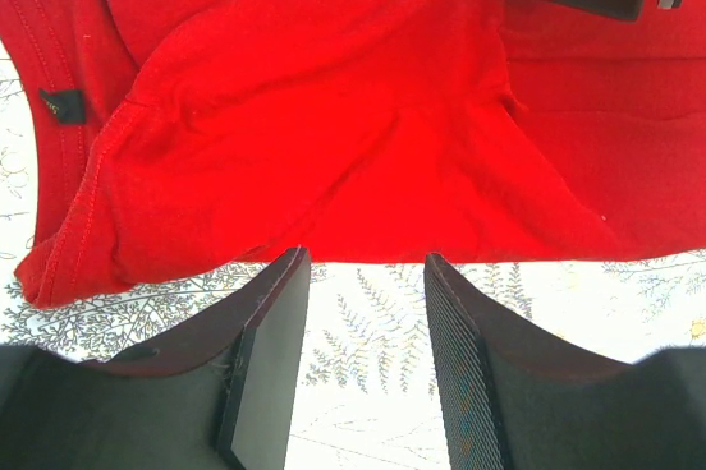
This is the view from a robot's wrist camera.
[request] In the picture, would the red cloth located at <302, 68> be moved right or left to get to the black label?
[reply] Left
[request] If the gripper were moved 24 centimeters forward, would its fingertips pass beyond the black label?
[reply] Yes
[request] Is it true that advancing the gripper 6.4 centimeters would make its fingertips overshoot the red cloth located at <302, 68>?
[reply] No
